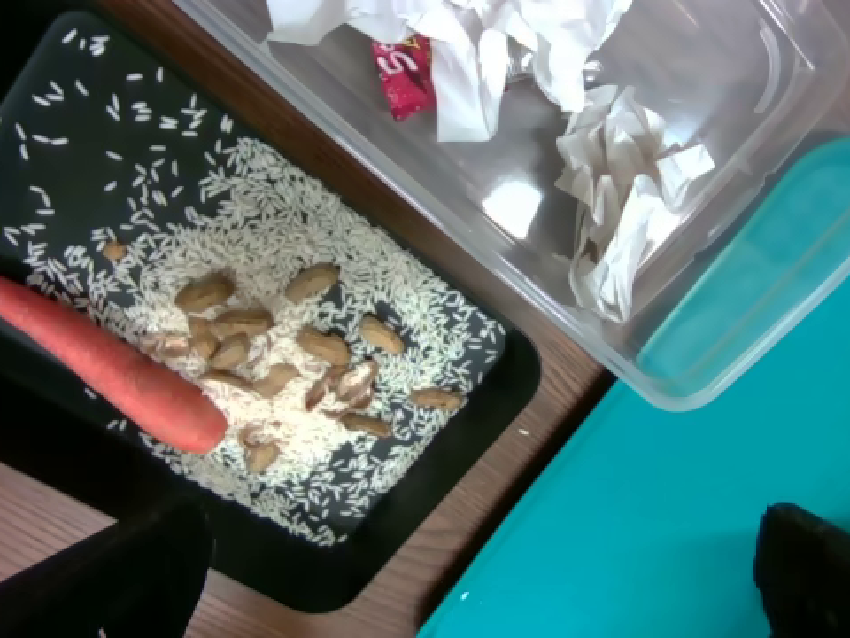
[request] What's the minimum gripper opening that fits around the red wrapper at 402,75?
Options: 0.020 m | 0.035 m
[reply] 0.020 m
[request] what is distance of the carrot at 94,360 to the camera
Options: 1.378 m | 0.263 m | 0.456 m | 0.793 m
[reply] 0.263 m
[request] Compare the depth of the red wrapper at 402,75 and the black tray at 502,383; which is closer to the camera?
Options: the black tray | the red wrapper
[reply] the red wrapper
